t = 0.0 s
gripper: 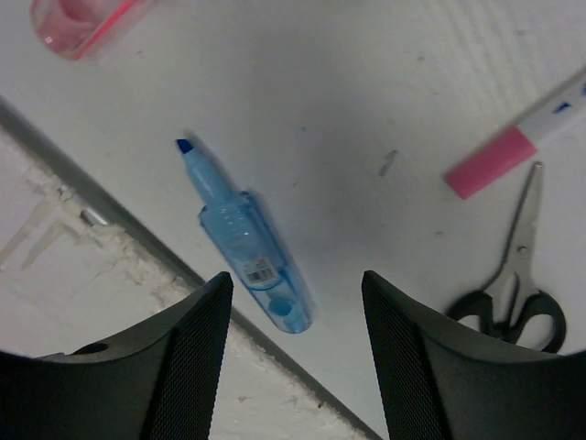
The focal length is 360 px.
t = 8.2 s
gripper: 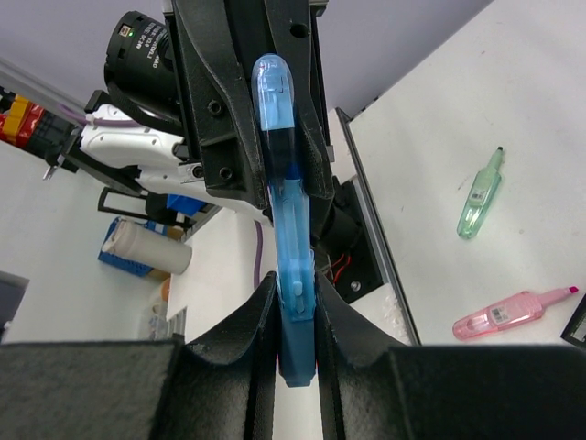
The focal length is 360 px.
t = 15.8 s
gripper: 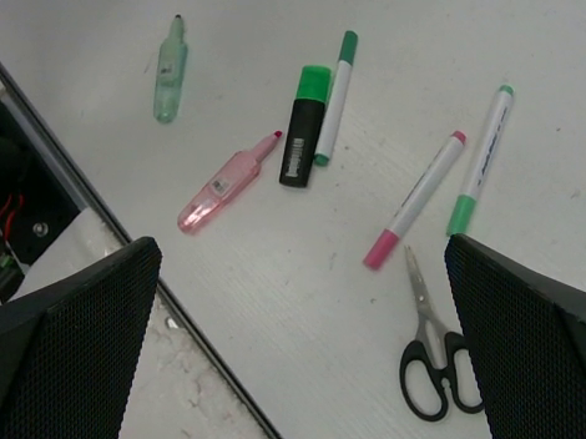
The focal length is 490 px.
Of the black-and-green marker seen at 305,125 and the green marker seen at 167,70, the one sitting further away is the green marker.
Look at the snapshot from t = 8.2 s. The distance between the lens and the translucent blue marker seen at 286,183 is 0.112 metres.
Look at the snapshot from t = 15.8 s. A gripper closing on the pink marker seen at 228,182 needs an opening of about 0.027 metres.
